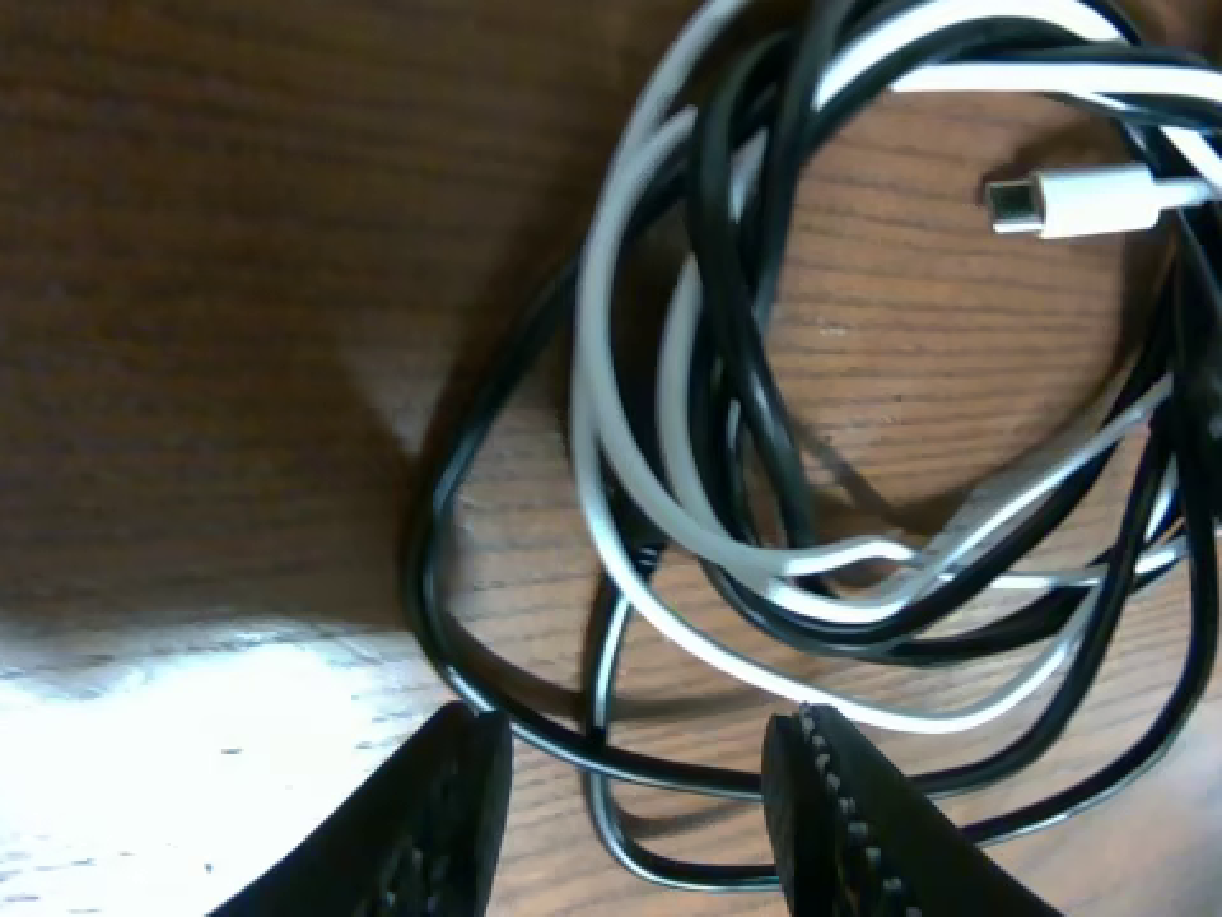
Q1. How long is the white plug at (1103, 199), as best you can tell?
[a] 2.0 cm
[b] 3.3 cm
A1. [b] 3.3 cm

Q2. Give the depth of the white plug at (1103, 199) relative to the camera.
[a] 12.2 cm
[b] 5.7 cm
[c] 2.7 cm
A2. [a] 12.2 cm

